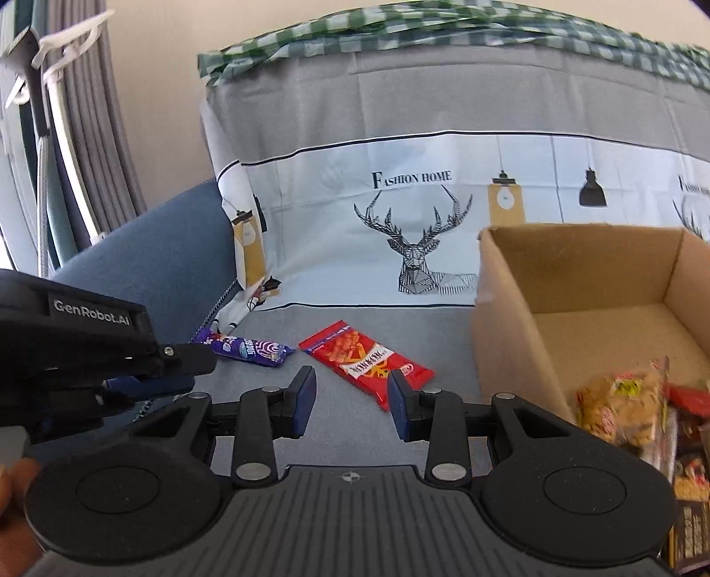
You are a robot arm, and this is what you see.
I'm wondering how far the green checked cloth at (444, 31) is from the red snack packet at (366, 359). In mm, please. Number only.
528
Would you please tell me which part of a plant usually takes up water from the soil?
The roots usually take up water from the soil.
From this vantage point, how far off is the purple snack packet at (246, 349), in mm? Number only.
351
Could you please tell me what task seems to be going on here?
Sorting snack packets into a box
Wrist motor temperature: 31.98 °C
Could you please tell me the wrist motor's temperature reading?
The wrist motor temperature reads 31.98 °C.
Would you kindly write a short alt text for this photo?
A black two-fingered gripper faces a cloth-covered sofa with colourful packets and a cardboard box on it.
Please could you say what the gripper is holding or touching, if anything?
Nothing, its fingers are open
